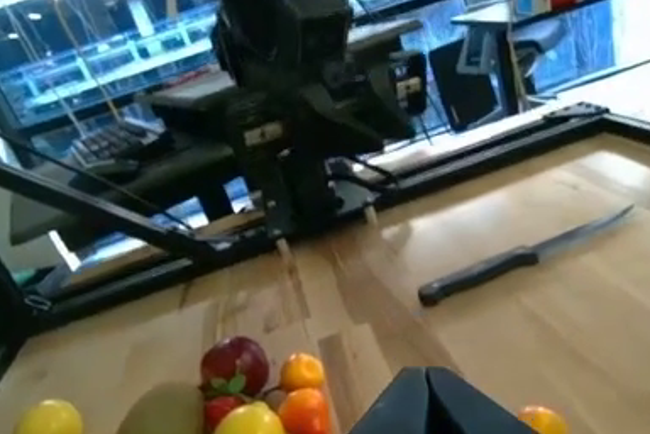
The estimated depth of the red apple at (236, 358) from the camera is 38.3 centimeters.
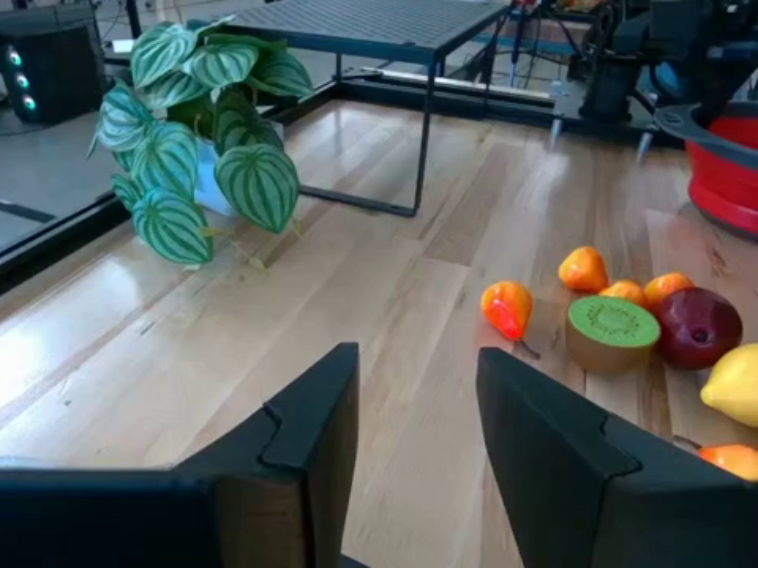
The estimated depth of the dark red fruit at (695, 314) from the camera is 28.6 centimeters.
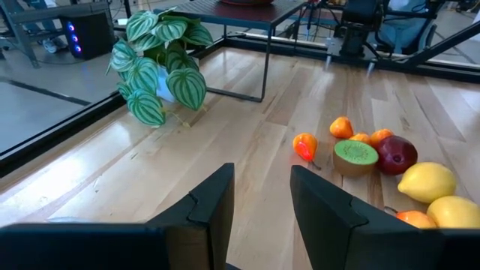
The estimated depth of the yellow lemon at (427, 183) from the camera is 25.1 centimeters.
